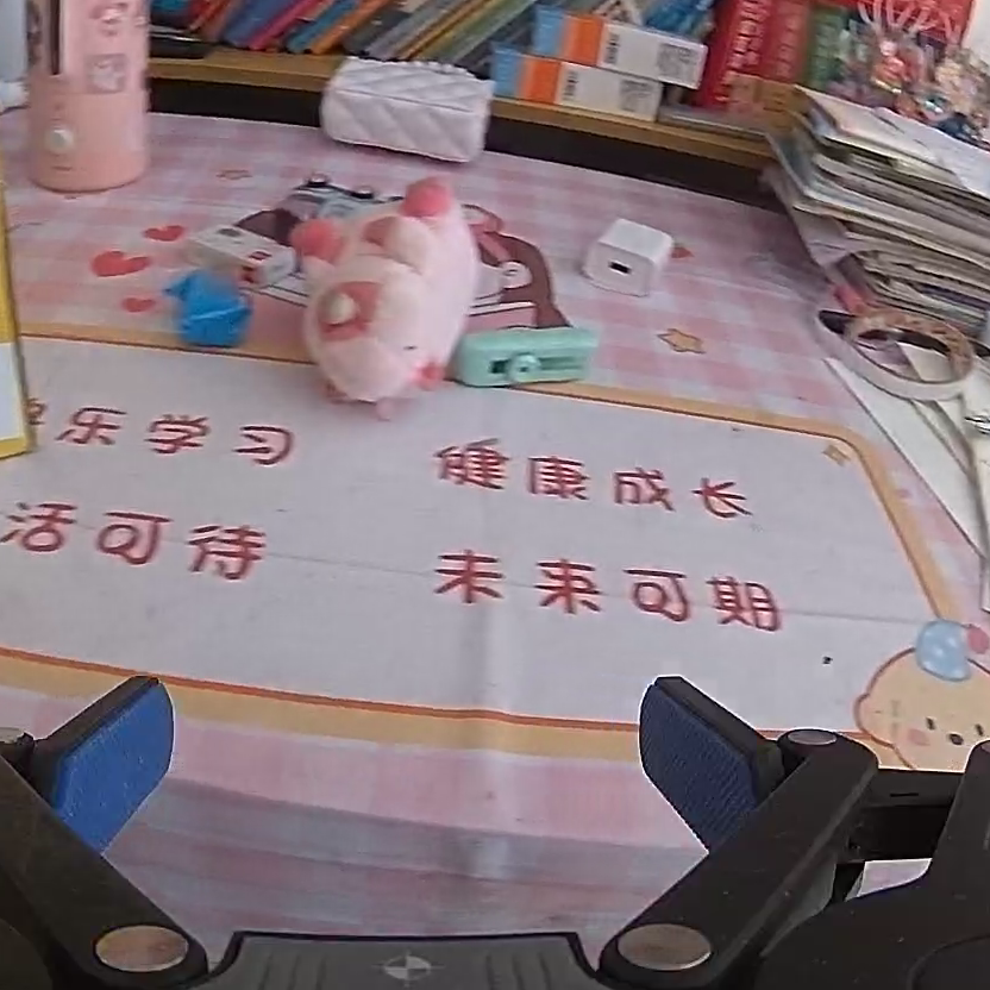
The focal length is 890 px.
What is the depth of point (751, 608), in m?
0.320
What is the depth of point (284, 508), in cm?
33.5
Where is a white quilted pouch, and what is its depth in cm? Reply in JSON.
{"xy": [407, 105], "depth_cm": 61.2}
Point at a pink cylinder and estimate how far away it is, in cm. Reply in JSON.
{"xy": [85, 69], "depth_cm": 49.3}
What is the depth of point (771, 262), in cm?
59.6
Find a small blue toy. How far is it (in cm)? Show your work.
Pixel: (207, 308)
Edges: (173, 308), (250, 308)
Apparent size = 250 - 173 = 77 px
True size ≈ 3.7 cm
Distance from the camera = focal length × true size / apparent size = 890 × 3.7 / 77 = 42.8 cm
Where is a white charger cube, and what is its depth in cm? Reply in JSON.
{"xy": [626, 257], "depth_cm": 50.6}
